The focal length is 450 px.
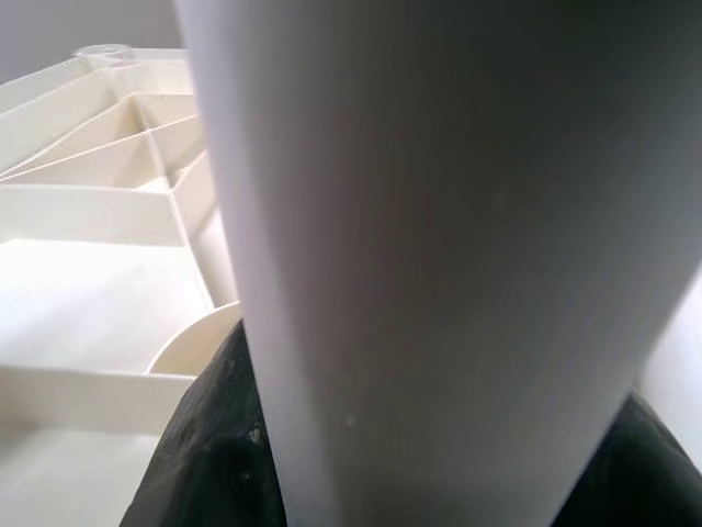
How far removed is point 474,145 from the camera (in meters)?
0.04

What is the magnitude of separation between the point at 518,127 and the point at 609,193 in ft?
0.04

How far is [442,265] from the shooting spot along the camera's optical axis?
0.05 m

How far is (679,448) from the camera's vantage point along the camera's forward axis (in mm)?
61

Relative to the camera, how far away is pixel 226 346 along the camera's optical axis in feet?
0.23

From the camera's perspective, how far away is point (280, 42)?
45 millimetres

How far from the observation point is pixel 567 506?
0.06m

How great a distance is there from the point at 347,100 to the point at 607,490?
63 mm

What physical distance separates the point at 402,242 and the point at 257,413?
0.104ft

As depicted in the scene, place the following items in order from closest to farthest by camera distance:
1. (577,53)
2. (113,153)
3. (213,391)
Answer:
(577,53), (213,391), (113,153)

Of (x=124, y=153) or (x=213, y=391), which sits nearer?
(x=213, y=391)

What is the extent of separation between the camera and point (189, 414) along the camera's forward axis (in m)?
0.06

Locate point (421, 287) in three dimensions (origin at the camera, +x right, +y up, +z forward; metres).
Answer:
(0.008, -0.003, 0.050)

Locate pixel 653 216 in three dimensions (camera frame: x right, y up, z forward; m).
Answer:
(0.033, 0.005, 0.049)

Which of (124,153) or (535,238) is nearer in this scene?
(535,238)

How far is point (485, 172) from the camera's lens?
4.5cm
